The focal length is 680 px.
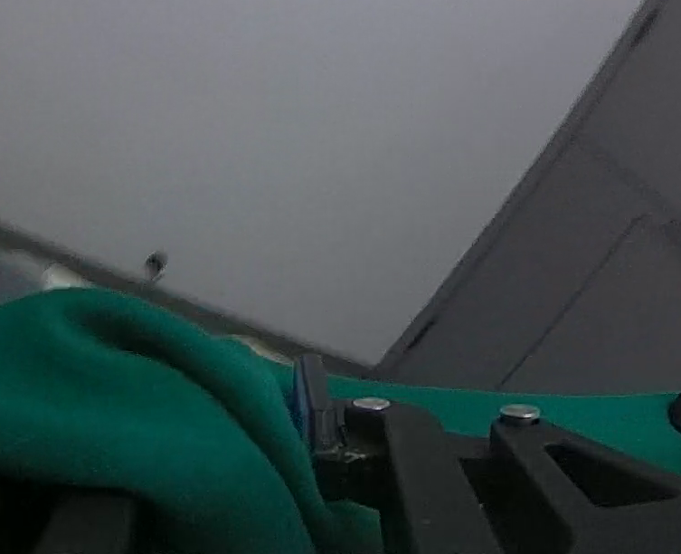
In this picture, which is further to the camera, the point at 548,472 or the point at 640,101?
the point at 640,101

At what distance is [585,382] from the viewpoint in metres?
1.532

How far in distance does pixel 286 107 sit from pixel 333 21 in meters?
0.236

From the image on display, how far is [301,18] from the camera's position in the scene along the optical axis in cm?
144.5

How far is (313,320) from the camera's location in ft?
6.517

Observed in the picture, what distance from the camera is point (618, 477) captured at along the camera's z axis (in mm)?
86

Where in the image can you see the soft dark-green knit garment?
(54, 407)

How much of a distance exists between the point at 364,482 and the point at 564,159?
6.020 ft

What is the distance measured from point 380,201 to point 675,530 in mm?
1757

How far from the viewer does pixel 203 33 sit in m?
1.388

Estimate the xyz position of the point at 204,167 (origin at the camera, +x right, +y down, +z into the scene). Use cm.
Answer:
(-32.7, -26.3, 158.2)

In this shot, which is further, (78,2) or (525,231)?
(525,231)

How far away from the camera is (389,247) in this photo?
1.911 m

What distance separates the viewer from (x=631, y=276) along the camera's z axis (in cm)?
151.2

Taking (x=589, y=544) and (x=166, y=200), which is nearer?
(x=589, y=544)

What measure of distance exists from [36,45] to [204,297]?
818mm

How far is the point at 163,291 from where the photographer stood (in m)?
1.754

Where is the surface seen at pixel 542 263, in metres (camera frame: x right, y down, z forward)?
(0.547, -0.031, 1.759)
